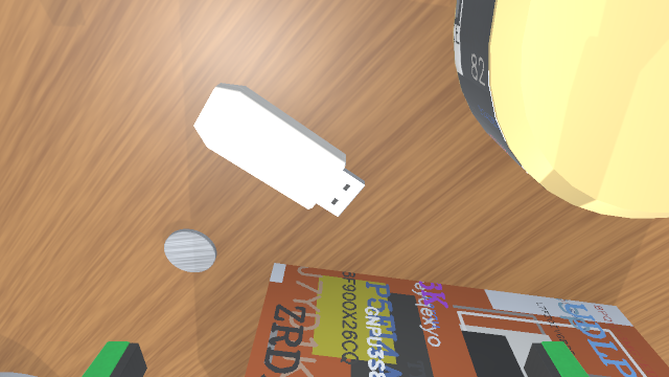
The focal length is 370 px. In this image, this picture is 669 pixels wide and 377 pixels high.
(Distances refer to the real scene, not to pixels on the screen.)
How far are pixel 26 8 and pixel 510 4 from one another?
4.58 inches

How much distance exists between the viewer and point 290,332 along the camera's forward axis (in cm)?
10.7

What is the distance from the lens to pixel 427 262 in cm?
13.2

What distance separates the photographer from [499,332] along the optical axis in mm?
118

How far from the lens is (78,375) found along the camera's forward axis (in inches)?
6.58

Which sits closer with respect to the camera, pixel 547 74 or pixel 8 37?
pixel 547 74

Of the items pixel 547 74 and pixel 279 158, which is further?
pixel 279 158

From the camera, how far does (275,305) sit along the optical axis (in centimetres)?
11.5

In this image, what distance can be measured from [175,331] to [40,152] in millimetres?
84

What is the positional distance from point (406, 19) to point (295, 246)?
80 millimetres

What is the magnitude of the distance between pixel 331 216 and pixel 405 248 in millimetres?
29

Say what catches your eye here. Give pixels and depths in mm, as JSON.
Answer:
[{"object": "coin", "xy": [190, 250], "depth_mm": 129}, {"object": "plug", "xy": [276, 149], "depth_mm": 104}]

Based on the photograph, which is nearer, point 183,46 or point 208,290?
point 183,46

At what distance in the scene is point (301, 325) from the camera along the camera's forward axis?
11.0cm

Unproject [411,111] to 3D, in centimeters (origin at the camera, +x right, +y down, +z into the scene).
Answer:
(2.2, -2.2, 10.6)

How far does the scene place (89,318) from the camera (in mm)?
150

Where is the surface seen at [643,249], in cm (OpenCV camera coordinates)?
(10.7, 2.1, 12.7)

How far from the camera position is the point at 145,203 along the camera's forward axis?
123mm
